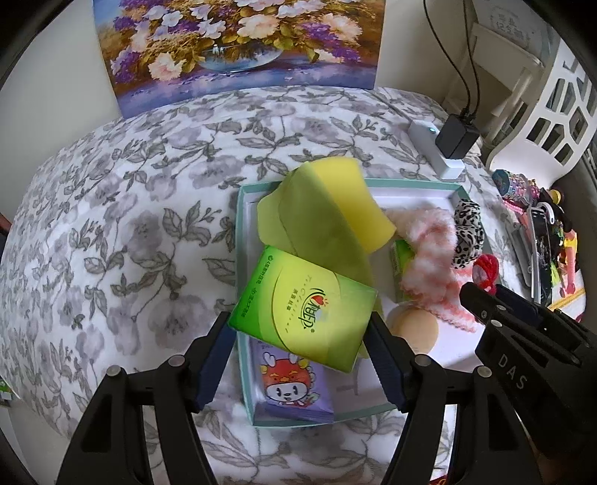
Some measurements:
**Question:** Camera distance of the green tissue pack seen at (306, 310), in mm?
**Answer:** approximately 105 millimetres

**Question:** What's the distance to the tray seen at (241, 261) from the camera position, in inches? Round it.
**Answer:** approximately 8 inches

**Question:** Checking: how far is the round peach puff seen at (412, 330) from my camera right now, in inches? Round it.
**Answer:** approximately 7 inches

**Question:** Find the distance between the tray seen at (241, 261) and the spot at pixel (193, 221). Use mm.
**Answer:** approximately 94 millimetres

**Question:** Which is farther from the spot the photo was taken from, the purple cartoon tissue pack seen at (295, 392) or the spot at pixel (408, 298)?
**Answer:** the spot at pixel (408, 298)

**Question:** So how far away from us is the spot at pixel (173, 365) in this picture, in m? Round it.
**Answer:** approximately 0.07 metres

